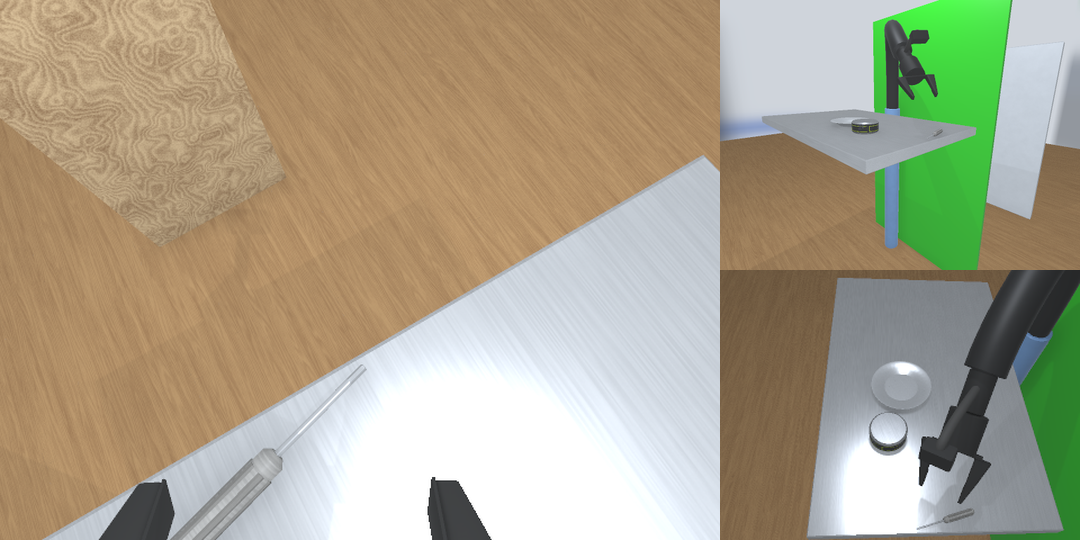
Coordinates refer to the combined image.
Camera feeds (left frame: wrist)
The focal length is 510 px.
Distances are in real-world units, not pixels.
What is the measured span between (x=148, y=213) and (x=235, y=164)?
0.745ft

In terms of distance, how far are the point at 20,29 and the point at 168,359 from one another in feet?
2.457

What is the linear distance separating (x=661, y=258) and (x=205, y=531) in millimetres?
246

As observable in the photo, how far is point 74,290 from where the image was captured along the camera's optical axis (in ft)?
4.171

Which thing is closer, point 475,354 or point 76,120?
point 475,354

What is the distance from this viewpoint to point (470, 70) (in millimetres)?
1388

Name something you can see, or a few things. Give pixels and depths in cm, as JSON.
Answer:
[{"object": "screwdriver", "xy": [250, 481], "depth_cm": 22.3}]

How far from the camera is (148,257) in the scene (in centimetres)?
128.5

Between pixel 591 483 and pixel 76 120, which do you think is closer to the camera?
pixel 591 483

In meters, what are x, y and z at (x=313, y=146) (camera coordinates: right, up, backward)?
(-0.125, 0.330, -1.352)

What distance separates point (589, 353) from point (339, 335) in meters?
0.960

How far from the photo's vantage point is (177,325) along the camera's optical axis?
1.222 meters

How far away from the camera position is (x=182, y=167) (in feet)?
3.538

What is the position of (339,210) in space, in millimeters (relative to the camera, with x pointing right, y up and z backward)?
(-53, 152, -1286)

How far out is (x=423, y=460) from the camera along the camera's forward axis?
0.233 m

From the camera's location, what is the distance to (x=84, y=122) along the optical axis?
33.60 inches

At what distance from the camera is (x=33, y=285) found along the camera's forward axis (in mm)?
1284
